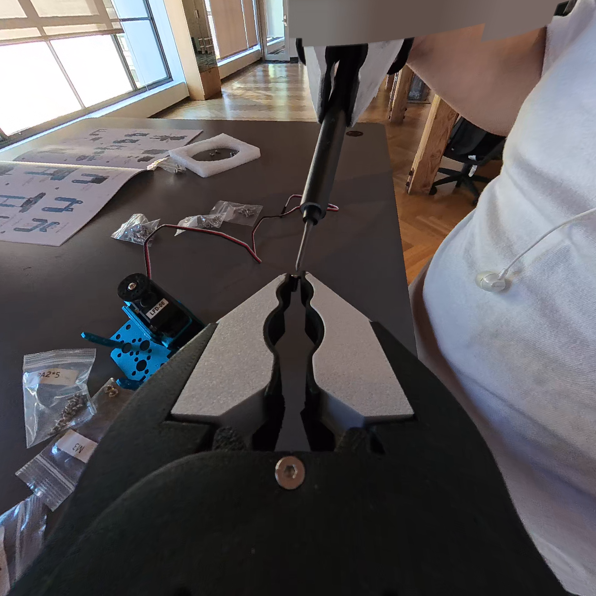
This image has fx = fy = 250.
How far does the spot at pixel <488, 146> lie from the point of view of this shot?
Around 2106 millimetres
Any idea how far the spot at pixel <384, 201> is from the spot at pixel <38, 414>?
Around 389 millimetres
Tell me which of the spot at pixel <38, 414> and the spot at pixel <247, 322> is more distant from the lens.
The spot at pixel <38, 414>
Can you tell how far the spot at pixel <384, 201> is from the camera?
Around 336 millimetres
